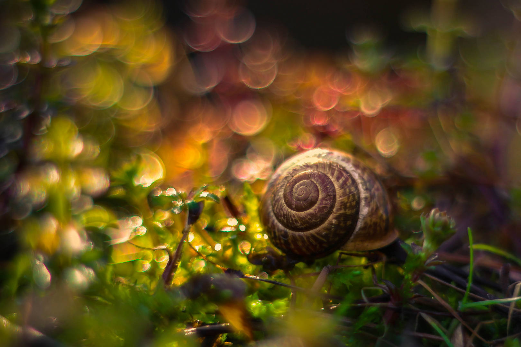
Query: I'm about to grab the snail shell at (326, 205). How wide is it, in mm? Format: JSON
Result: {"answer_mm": 24}
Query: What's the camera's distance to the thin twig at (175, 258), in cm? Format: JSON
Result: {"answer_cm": 5.9}
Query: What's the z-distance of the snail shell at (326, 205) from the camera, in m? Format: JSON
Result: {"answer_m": 0.067}
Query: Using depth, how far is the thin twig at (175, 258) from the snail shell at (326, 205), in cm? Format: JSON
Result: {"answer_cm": 2.8}
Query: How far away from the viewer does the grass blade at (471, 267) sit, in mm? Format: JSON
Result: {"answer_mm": 57}
